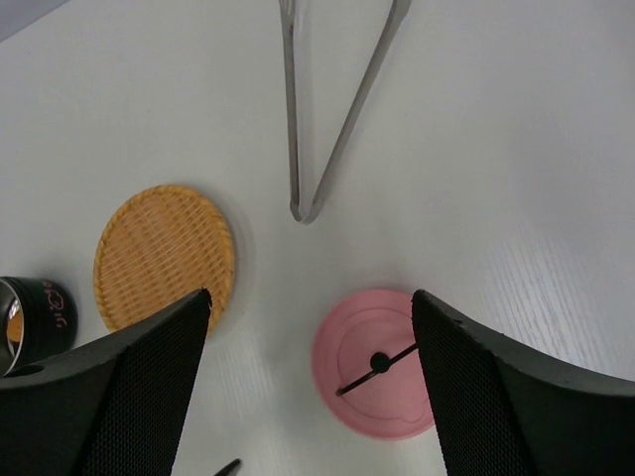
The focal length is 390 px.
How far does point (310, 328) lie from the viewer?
360 mm

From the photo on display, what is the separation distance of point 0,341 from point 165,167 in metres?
0.275

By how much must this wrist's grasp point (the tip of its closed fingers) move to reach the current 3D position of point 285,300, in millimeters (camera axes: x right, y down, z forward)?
(-27, 37, 223)

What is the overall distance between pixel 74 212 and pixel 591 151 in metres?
0.546

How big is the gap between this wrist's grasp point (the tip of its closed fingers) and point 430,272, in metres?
0.208

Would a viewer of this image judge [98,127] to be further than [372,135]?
Yes

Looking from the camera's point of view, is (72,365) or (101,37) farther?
(101,37)

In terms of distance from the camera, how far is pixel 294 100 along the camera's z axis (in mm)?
396

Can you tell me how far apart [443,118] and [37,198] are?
1.658ft

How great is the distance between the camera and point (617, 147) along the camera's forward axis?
0.979ft

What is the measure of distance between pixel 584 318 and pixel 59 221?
0.567 meters

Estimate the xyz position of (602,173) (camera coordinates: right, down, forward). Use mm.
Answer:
(222, -53, 299)

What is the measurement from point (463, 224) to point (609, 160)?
0.118 metres

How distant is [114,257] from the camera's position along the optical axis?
0.426m

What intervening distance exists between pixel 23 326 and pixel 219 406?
0.218 m

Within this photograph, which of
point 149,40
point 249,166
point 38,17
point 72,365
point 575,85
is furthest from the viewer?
point 38,17

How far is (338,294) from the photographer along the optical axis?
0.356 metres

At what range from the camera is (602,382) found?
68 millimetres

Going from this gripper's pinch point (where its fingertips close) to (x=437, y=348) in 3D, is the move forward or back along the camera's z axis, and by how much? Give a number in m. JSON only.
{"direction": "back", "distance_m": 0.030}

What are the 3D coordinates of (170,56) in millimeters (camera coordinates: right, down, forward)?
(-175, -220, 458)

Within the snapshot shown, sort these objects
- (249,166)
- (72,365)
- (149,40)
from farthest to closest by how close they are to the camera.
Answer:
1. (149,40)
2. (249,166)
3. (72,365)

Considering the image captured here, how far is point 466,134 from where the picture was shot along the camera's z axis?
1.105ft

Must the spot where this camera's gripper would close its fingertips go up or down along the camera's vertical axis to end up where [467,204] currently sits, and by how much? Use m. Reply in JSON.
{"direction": "up", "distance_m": 0.051}

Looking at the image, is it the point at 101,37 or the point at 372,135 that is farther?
the point at 101,37

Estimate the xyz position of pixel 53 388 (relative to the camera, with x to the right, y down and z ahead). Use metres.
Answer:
(-0.042, 0.024, 0.062)

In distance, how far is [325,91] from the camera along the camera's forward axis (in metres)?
0.386

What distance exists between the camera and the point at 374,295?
0.326 m
